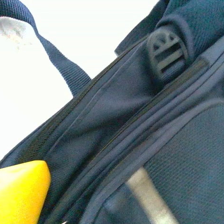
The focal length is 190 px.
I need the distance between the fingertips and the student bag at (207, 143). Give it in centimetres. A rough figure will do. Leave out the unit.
5
